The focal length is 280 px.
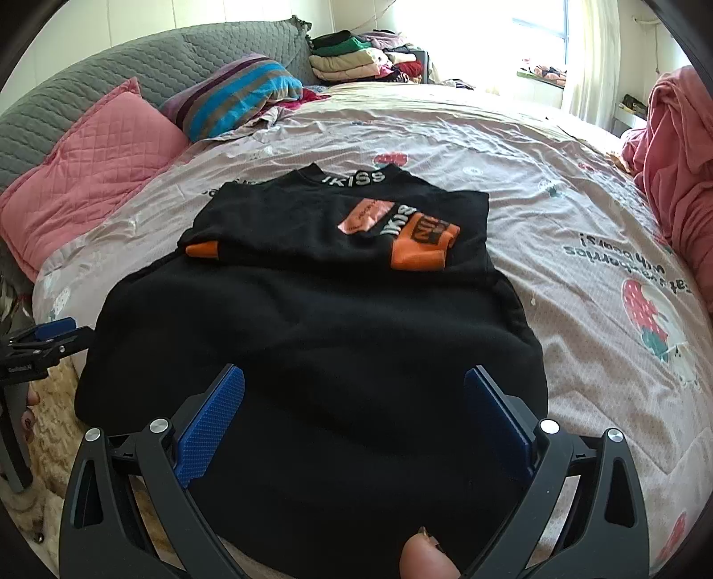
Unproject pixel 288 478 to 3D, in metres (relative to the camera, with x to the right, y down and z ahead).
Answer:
(-0.039, 0.108, 0.129)

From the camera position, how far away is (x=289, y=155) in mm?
484

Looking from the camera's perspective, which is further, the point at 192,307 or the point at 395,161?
the point at 395,161

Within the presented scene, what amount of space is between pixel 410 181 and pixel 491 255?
165mm

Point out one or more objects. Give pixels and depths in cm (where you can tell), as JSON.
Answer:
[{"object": "pink quilted pillow", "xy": [89, 165]}, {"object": "pinkish sheet", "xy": [557, 214], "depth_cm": 30.0}, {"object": "striped pillow", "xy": [241, 94], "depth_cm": 69.1}, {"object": "red blanket", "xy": [682, 178]}]

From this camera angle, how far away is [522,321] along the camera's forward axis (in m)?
0.188

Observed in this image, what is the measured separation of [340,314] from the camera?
19.9 cm

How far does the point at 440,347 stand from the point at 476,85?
2.781 meters

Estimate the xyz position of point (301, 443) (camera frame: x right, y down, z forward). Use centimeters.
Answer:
(-3.1, 9.0, 14.3)

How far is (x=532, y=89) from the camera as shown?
1.609 meters

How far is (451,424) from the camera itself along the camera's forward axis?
140mm

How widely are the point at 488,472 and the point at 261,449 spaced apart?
0.135m

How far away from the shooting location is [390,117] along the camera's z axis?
604 millimetres

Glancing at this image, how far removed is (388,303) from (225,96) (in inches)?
36.08

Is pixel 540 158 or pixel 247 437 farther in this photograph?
pixel 540 158

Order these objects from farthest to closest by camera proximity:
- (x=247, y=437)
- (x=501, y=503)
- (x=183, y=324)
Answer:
(x=183, y=324)
(x=247, y=437)
(x=501, y=503)

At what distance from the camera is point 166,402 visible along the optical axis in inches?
6.46

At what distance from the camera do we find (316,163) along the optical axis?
0.439 m
